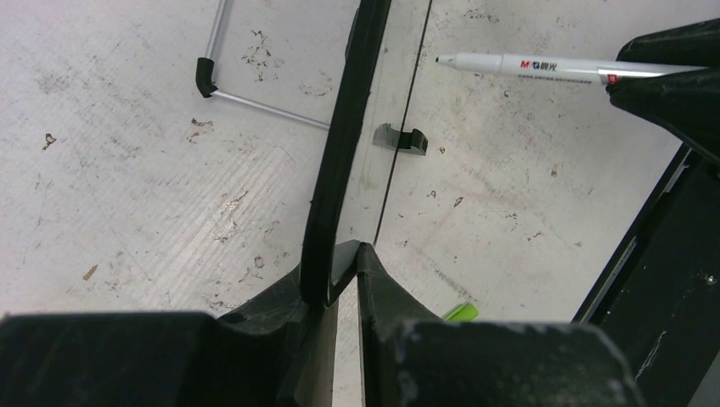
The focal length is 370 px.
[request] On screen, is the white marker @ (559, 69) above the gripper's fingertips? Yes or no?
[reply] Yes.
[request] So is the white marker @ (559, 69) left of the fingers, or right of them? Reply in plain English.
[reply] The white marker @ (559, 69) lies to the gripper's right.
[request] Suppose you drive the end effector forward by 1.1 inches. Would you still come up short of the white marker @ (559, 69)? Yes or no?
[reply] Yes
